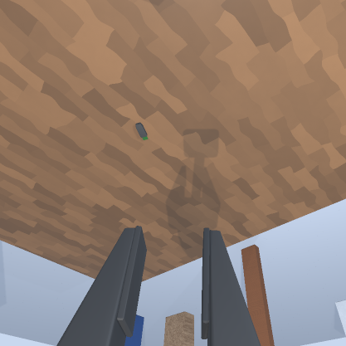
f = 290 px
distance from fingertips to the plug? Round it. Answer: 0.36 meters.
